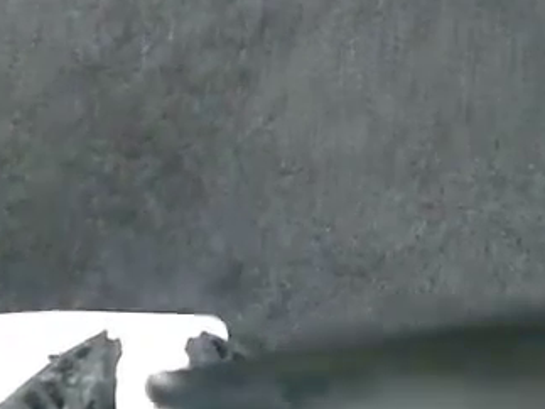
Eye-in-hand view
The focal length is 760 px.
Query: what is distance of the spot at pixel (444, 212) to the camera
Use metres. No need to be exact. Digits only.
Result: 0.17
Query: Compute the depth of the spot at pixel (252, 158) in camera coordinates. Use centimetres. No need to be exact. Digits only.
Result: 17
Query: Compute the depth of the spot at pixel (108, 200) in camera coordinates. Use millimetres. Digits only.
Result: 166
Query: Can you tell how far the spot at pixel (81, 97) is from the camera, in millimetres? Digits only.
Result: 172
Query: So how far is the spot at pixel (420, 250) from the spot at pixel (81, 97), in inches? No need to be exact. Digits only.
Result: 3
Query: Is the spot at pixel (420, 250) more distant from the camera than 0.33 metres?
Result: no
